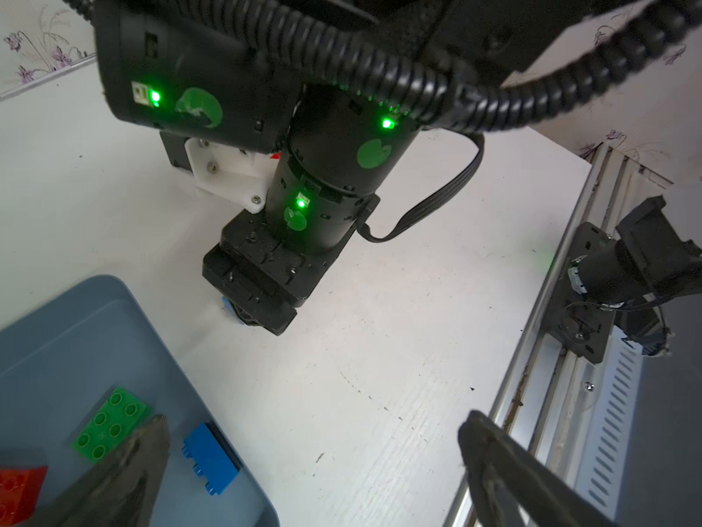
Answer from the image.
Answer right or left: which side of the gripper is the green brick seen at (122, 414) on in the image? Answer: Left.
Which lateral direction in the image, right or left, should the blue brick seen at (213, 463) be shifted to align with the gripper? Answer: Right.
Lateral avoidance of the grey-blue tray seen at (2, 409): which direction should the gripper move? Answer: Right.
